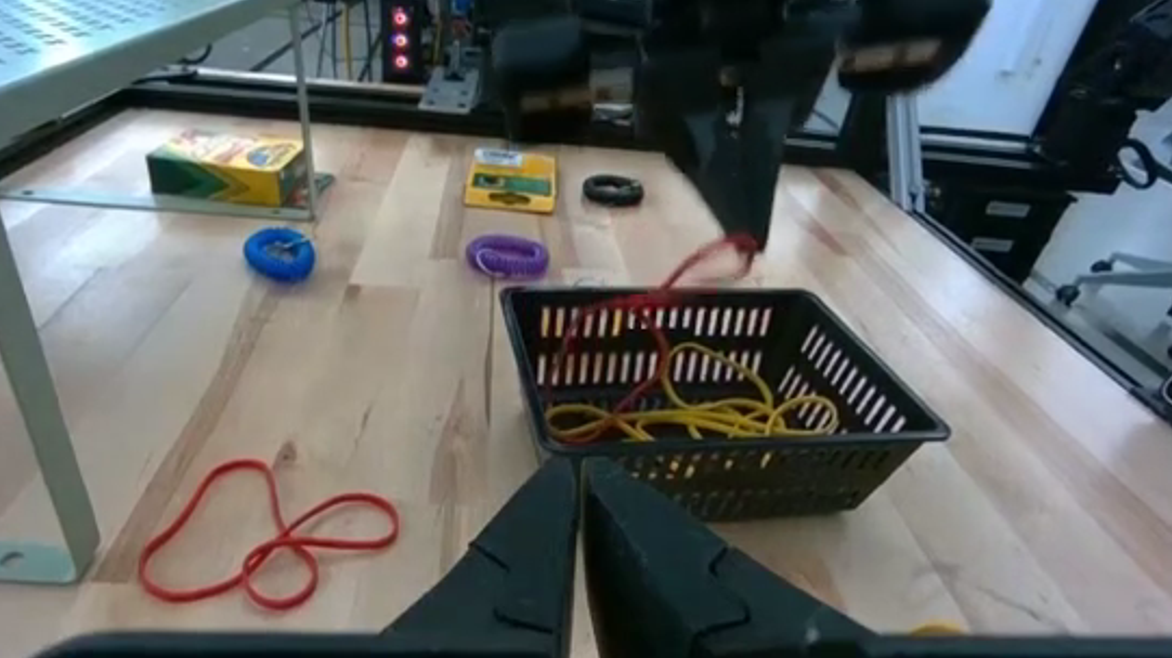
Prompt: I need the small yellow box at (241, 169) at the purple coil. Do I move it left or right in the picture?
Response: right

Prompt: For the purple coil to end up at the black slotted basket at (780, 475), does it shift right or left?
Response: right

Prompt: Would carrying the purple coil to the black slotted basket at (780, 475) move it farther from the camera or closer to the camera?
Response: closer

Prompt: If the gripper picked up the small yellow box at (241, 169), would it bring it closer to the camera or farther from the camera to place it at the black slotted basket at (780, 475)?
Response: closer

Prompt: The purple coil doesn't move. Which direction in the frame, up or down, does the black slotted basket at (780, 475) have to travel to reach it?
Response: up

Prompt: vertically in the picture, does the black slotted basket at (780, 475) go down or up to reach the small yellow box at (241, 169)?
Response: up

